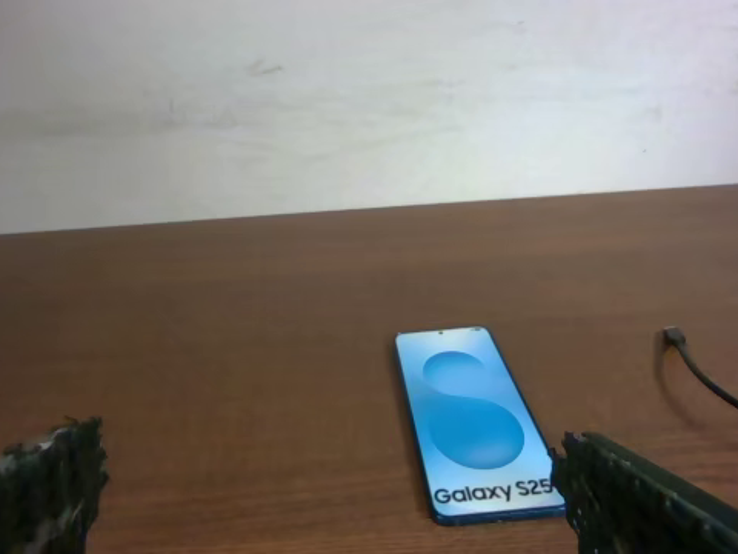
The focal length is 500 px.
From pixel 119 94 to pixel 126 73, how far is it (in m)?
0.026

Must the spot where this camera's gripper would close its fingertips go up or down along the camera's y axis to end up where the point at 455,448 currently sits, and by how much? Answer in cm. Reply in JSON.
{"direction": "down", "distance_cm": 6.8}

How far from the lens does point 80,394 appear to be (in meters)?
0.350

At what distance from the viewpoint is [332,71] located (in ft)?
1.792

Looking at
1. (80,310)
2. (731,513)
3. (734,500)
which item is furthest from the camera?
(80,310)

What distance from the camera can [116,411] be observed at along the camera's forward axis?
33.6 centimetres

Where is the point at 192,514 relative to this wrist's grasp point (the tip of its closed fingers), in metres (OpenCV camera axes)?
(-0.091, 0.097, 0.174)

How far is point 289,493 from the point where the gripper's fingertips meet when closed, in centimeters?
20.8

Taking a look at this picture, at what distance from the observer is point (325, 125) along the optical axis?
0.574 metres

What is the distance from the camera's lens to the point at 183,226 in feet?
1.963

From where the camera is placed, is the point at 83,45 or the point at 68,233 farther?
the point at 68,233

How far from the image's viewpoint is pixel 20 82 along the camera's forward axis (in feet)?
1.709

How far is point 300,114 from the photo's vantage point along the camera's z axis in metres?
0.566

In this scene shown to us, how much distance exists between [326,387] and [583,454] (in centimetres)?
26.9

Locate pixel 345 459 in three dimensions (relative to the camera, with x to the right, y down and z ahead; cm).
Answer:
(-1.5, 11.0, 30.0)

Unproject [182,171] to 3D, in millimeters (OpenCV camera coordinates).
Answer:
(-224, -126, 585)

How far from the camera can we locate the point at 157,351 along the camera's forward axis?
392 mm

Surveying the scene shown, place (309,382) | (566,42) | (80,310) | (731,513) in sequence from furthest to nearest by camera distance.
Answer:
1. (566,42)
2. (80,310)
3. (309,382)
4. (731,513)

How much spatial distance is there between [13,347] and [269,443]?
258 mm

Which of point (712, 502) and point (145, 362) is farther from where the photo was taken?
point (145, 362)

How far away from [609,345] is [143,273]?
17.08 inches

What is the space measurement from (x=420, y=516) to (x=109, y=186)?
1.717 ft

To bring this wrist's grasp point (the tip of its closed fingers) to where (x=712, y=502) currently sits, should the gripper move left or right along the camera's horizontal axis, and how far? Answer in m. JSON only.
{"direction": "right", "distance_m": 0.054}

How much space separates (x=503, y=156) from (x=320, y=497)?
469 millimetres

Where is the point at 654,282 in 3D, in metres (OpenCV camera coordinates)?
(0.255, 0.005, 0.460)

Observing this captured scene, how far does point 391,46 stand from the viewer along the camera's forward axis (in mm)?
539

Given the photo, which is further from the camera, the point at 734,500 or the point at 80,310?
the point at 80,310
